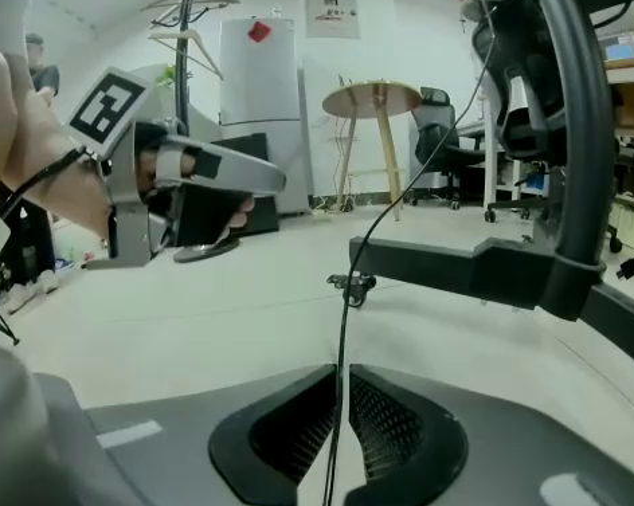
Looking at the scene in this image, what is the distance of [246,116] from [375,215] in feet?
3.45

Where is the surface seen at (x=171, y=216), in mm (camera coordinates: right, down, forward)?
(-131, -34, 165)

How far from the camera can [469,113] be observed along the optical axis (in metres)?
1.59

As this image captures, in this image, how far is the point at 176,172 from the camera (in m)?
0.14

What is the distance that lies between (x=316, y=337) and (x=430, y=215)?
1.11m

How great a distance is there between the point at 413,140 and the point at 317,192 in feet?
3.34

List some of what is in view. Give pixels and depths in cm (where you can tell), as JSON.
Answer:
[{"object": "thin black cable", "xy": [343, 332]}, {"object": "pale floor", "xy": [180, 318], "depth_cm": 34.5}, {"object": "black stand leg", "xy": [488, 270], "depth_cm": 16.6}]

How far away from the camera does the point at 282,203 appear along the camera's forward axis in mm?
1396

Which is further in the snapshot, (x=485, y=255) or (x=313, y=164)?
(x=313, y=164)

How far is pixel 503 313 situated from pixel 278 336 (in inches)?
13.66

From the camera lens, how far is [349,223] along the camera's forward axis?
3.352 feet

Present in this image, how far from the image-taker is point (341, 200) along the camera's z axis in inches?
57.61

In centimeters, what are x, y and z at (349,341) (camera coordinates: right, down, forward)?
(4.2, 11.6, 24.6)

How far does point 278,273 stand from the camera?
0.50 meters

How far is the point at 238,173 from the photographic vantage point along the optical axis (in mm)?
157

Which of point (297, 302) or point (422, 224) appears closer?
point (297, 302)

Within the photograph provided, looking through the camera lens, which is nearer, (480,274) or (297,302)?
(480,274)

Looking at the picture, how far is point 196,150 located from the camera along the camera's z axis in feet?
0.45
